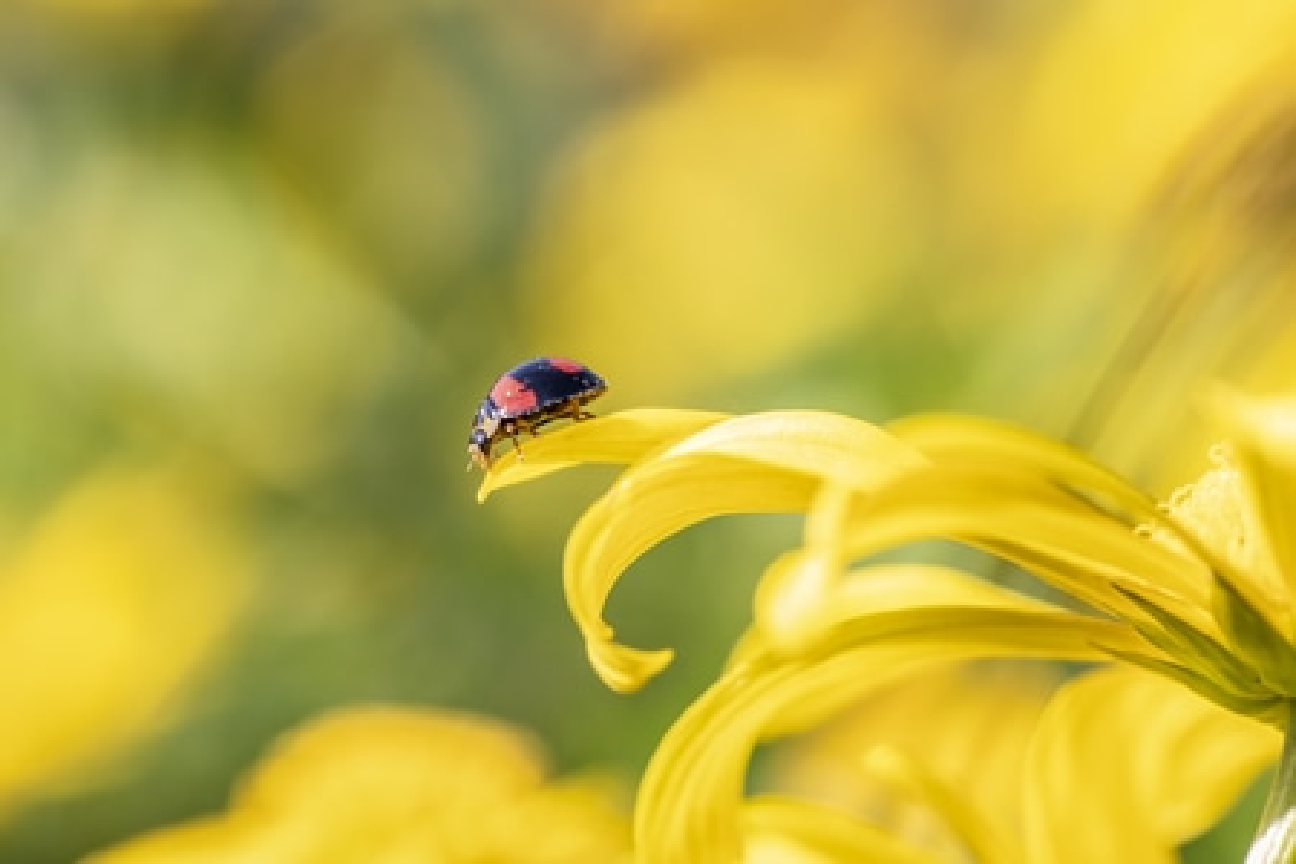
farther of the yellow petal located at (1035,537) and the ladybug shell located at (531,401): the ladybug shell
